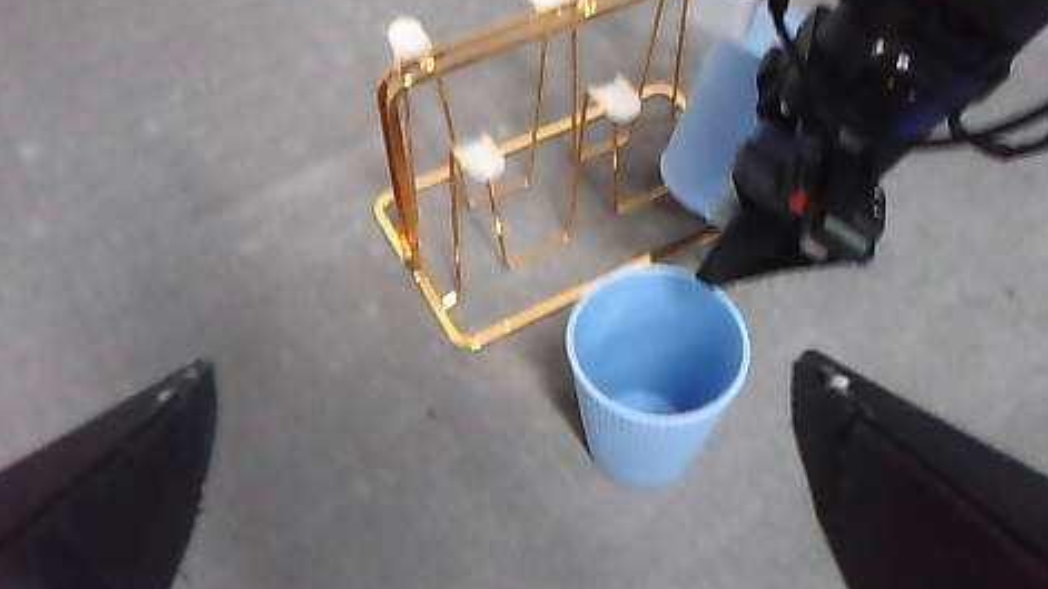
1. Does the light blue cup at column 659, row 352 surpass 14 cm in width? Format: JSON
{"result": false}
